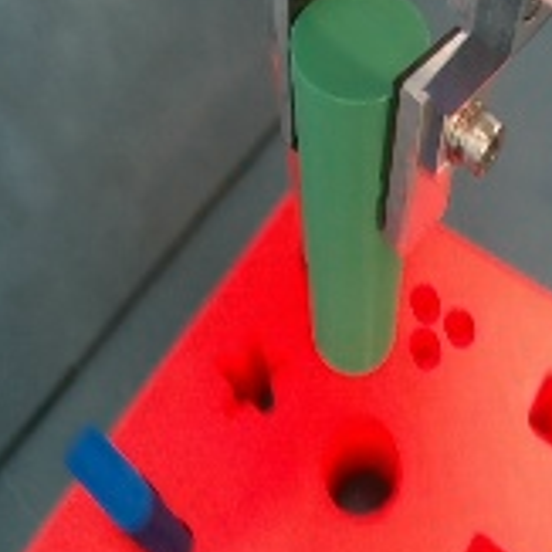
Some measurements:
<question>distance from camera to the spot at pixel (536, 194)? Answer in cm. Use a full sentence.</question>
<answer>In camera coordinates, the spot at pixel (536, 194) has a depth of 35.3 centimeters.</answer>
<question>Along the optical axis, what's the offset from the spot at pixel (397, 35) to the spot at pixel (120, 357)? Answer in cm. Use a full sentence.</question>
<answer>The additional distance from the camera to the spot at pixel (120, 357), beyond the spot at pixel (397, 35), is 23.0 centimeters.</answer>
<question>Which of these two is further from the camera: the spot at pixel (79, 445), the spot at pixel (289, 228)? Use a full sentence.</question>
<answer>Checking the spot at pixel (79, 445) against the spot at pixel (289, 228), the farther from the camera turns out to be the spot at pixel (289, 228).</answer>
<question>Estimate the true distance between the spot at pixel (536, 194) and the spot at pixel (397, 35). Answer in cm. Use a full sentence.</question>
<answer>Measured point to point, the spot at pixel (536, 194) and the spot at pixel (397, 35) are 27.9 centimeters apart.</answer>
